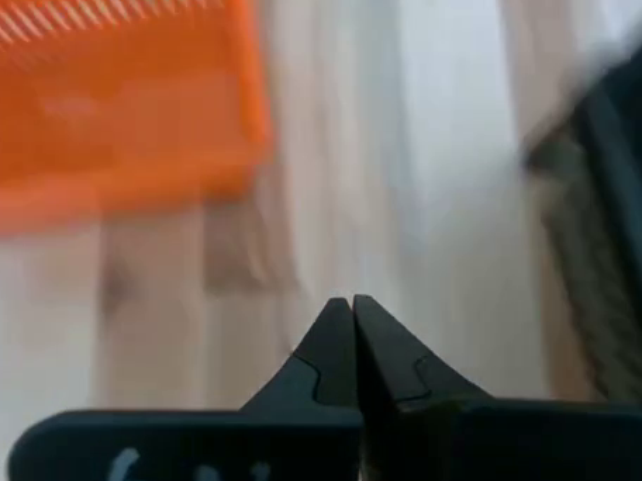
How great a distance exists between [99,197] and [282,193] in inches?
2.81

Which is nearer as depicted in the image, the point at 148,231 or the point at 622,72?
the point at 622,72

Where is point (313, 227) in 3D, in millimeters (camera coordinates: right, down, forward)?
(-3, -5, 185)

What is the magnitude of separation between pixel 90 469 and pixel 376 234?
0.156 metres

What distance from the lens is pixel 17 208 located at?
16.8cm

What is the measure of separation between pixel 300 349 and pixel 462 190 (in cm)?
13.2

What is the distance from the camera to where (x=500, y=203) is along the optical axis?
0.185 m

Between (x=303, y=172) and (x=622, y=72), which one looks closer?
(x=622, y=72)

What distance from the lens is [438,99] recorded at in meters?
0.195

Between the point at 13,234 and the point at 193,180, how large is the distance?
90mm

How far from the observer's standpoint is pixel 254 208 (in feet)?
0.617

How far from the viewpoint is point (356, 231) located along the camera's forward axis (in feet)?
0.606

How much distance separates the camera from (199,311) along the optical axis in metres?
0.180

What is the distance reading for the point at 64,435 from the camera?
3.3 cm

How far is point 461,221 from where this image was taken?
184 millimetres

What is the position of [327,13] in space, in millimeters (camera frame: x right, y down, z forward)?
(3, -103, 206)

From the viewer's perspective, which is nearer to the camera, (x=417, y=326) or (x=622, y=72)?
(x=622, y=72)

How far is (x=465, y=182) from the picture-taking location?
7.37 inches

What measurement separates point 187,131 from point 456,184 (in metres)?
0.115

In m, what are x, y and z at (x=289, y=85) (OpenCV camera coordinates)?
(-0.014, -0.068, 0.199)

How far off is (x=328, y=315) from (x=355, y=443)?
0.057m
